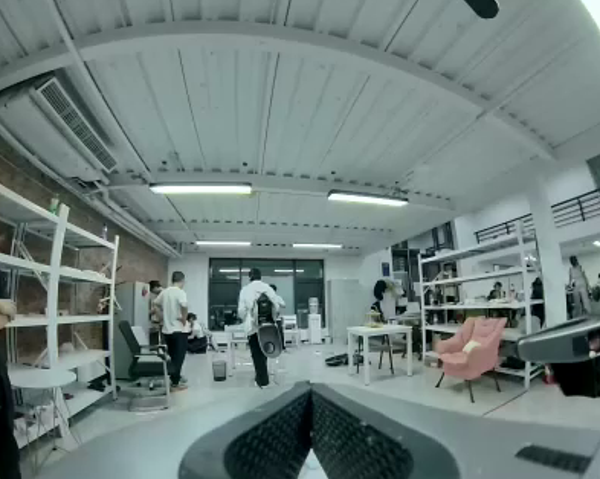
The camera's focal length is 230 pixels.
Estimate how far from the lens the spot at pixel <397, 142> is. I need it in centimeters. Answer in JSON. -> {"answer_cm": 244.6}
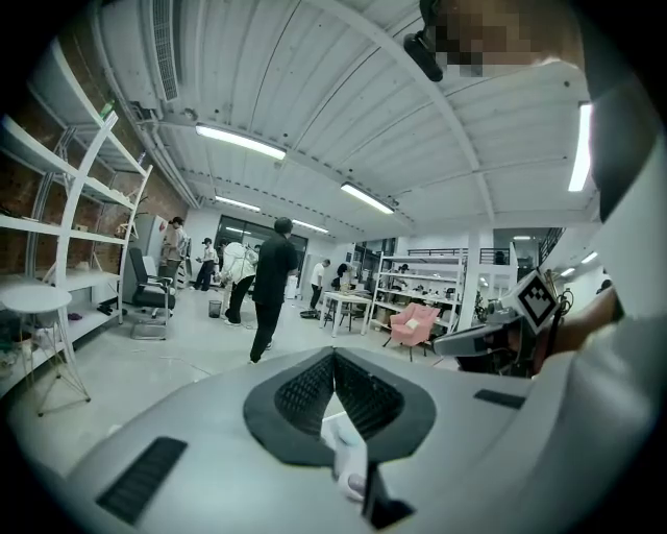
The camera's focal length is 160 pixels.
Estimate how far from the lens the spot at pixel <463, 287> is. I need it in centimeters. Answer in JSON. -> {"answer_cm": 263.5}
